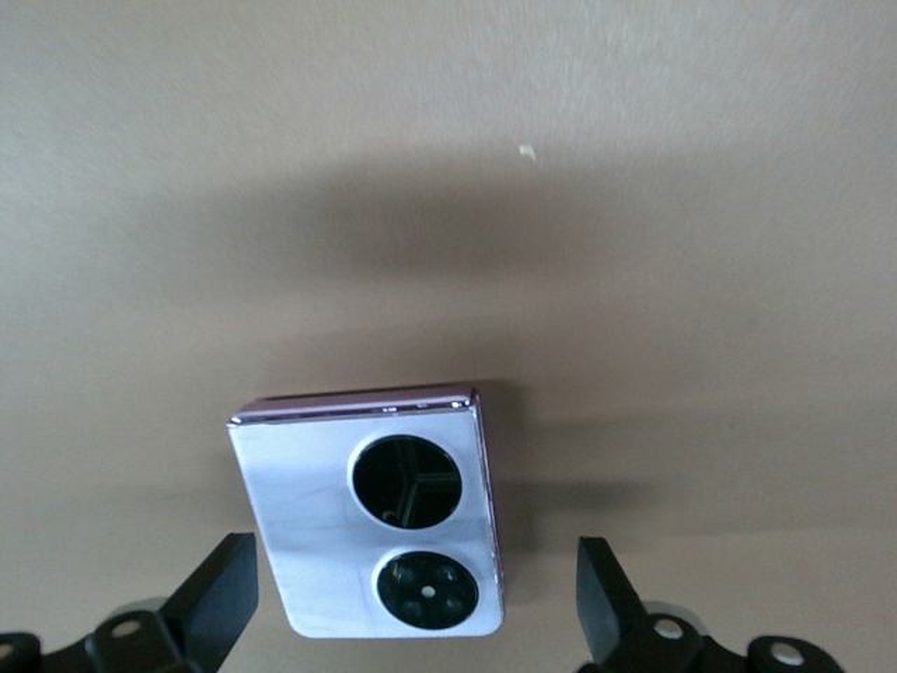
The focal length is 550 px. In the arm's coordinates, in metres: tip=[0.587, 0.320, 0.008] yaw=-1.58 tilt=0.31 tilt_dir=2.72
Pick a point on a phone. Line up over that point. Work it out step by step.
Phone: at (369, 490)
Going straight down, the gripper lands at: (418, 548)
Offset right in the image ~ -0.012 m
Offset up in the image ~ 0.025 m
Image right, in the arm's axes = (cos(yaw), sin(yaw)) = (cos(-1.58), sin(-1.58)) = (-0.009, -1.000)
Image up, in the arm's axes = (-sin(yaw), cos(yaw)) = (1.000, -0.009)
Move = offset right * image right + offset up * image up = -0.012 * (-0.009, -1.000) + 0.025 * (1.000, -0.009) = (0.025, 0.012) m
Goal = tip + move = (0.587, 0.320) + (0.025, 0.012) = (0.612, 0.332) m
Distance to move = sqrt(0.025**2 + 0.012**2) = 0.028 m
Lined up before moving (within 0.02 m)? 0.028 >= 0.02, so no
